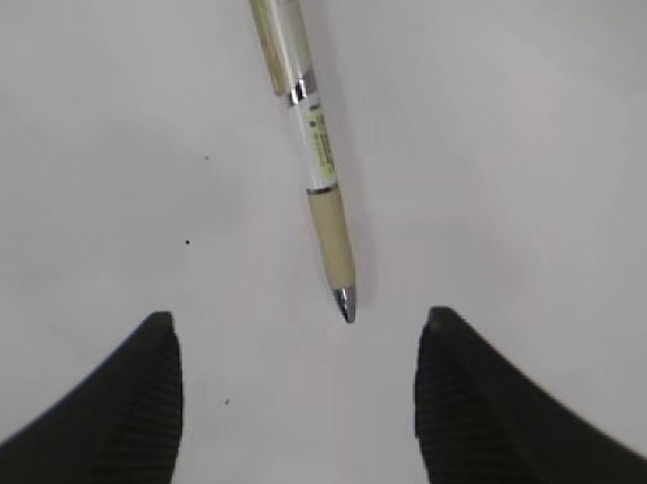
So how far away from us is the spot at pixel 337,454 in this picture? about 10.7 in
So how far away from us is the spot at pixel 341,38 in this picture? about 8.7 in
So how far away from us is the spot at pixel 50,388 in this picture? about 10.0 in
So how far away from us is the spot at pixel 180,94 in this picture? about 8.8 in
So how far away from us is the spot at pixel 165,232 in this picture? about 9.4 in
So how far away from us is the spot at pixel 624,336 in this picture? about 10.4 in
